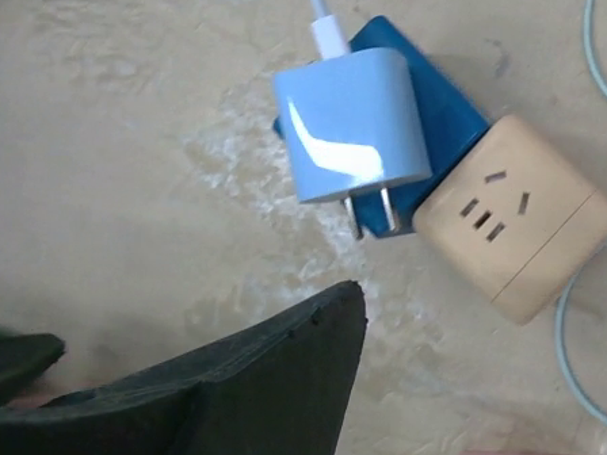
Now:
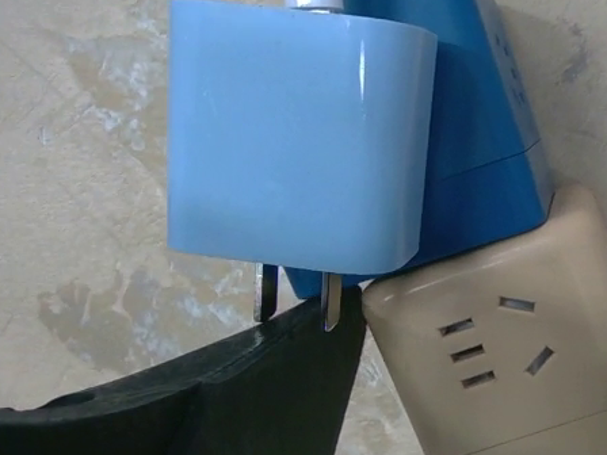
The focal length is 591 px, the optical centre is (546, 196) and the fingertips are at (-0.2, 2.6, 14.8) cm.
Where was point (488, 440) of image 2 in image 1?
[515, 269]
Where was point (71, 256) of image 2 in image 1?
[200, 280]
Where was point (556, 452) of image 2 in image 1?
[550, 267]
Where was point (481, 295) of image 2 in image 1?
[475, 181]
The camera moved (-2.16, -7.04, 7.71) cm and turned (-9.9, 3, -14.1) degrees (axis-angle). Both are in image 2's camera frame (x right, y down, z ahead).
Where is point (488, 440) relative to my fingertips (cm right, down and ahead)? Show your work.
Same point in image 1: (515, 269)
Lens distortion: small
Without the rotation = (515, 269) rotated by (9.9, -3, 14.1) degrees = (480, 154)
Disparity in y = 154 − 440 = -286 px
Pixels from centre = 154 − 196 = -42 px
Depth = (focal length × move down − pixels from centre × move ahead) / disparity = (591 × (-7.04) − (-42) × 7.71) / (-286) = (-4160.64 − (-323.82)) / (-286) = -3836.82 / (-286) = 13.4 cm
Right of the camera = (x − centre x) × depth / focal length = (488 − 546) × 13.4 / 591 = -1.3 cm
Down from the camera = (y − centre y) × depth / focal length = (440 − 196) × 13.4 / 591 = 5.5 cm
Offset = (right, down, depth) − fingertips = (-1.3, 5.5, 13.4) − (-0.2, 2.6, 14.8) = (-1.1, 2.9, -1.4) cm
Between the fingers? maybe
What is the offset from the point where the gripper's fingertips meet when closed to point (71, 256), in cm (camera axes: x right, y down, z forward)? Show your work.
Same point in image 1: (200, 280)
Lens distortion: small
Without the rotation = (200, 280) rotated by (9.9, -3, 14.1) degrees = (158, 86)
Disparity in y = 86 − 256 = -170 px
Pixels from centre = 86 − 196 = -110 px
Depth = (focal length × move down − pixels from centre × move ahead) / disparity = (591 × (-7.04) − (-110) × 7.71) / (-170) = (-4160.64 − (-848.1)) / (-170) = -3312.54 / (-170) = 19.5 cm
Right of the camera ≈ -15.9 cm
Down from the camera ≈ 2.0 cm
Offset = (right, down, depth) − fingertips = (-15.9, 2.0, 19.5) − (-0.2, 2.6, 14.8) = (-15.7, -0.6, 4.7) cm
Between the fingers? no
